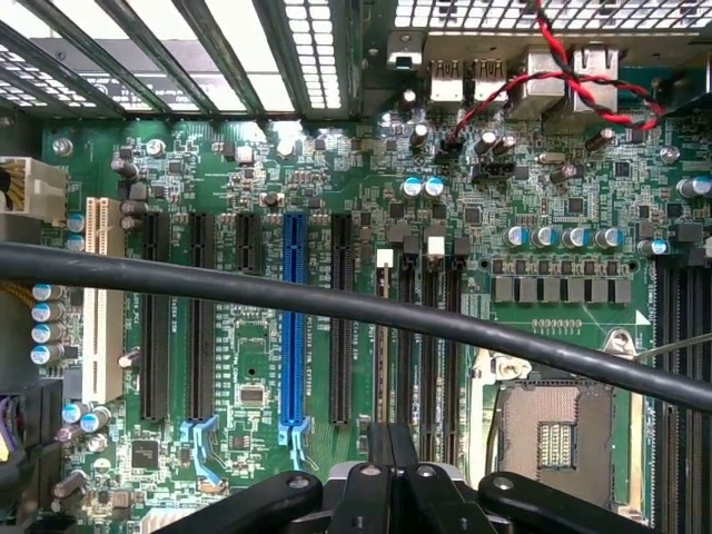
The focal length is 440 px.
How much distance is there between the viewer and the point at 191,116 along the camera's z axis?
19.5 centimetres

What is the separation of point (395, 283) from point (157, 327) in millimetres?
104

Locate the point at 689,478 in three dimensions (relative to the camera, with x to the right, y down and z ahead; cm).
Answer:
(14.6, 9.0, 18.9)

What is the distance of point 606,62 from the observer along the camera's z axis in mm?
165

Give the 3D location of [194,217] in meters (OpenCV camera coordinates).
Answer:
(-0.068, -0.023, 0.185)

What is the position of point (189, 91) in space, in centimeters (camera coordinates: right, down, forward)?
(-6.4, -7.0, 16.9)

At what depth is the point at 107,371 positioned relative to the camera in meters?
0.182

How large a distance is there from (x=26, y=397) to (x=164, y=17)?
6.05 inches

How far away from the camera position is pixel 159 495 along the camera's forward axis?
19.5cm

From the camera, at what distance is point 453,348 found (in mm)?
190

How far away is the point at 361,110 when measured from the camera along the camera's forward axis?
19.2 centimetres

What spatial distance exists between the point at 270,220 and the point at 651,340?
179 mm

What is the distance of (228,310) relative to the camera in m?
0.196

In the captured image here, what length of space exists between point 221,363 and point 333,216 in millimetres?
82

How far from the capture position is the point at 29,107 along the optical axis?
0.183 metres

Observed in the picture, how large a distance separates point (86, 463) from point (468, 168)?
0.217m

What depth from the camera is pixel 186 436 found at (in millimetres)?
179

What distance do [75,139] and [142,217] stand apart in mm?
52
